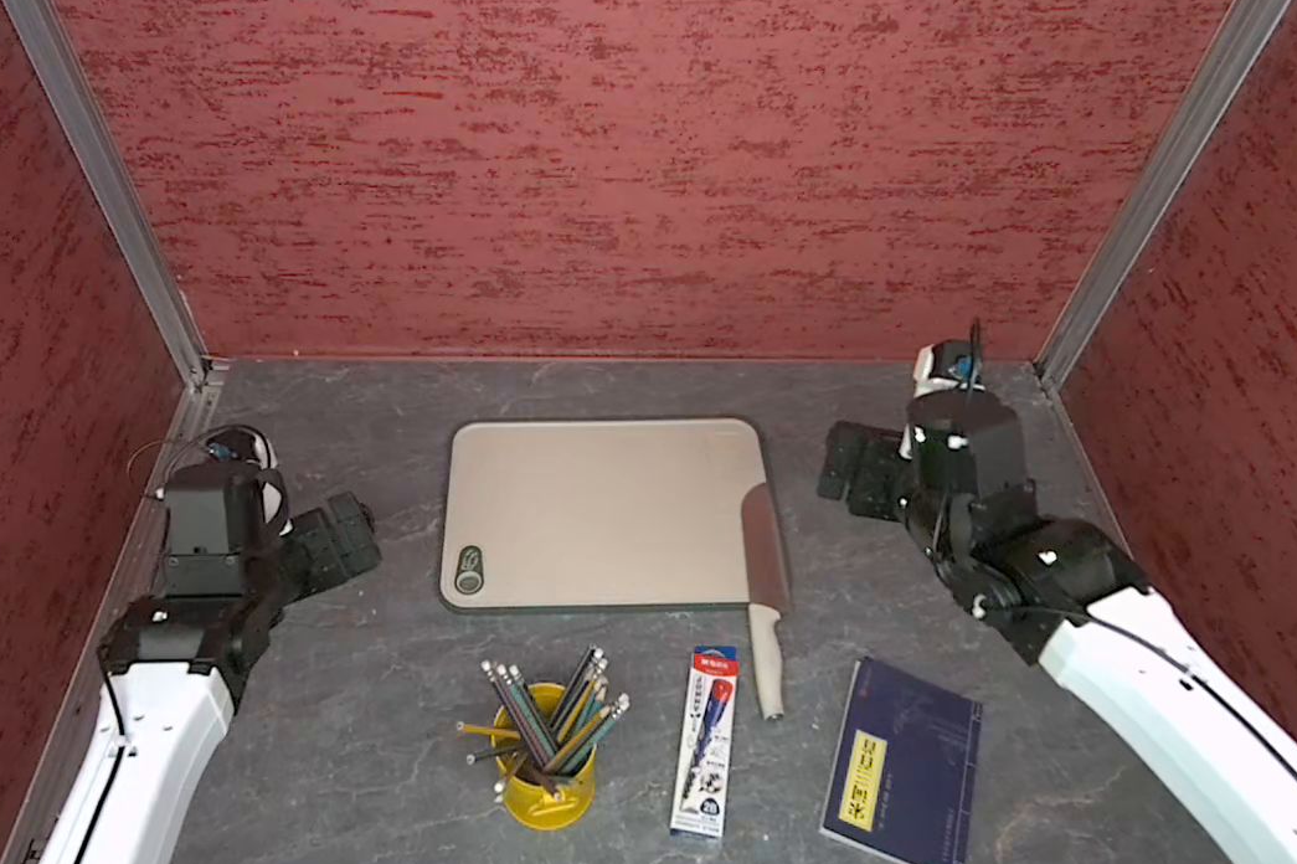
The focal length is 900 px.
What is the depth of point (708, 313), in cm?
120.8
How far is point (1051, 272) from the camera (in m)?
1.158
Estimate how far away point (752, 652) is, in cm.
95.3
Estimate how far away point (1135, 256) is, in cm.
109.6
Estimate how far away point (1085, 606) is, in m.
0.510
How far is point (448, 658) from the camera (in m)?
0.959
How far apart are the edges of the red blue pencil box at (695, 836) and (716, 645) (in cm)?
19.2
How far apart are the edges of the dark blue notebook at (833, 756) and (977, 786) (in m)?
0.141
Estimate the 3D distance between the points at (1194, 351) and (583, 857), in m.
0.848
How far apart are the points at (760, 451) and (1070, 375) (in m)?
0.480
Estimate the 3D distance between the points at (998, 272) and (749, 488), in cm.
43.8
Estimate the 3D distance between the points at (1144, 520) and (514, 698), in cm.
80.7
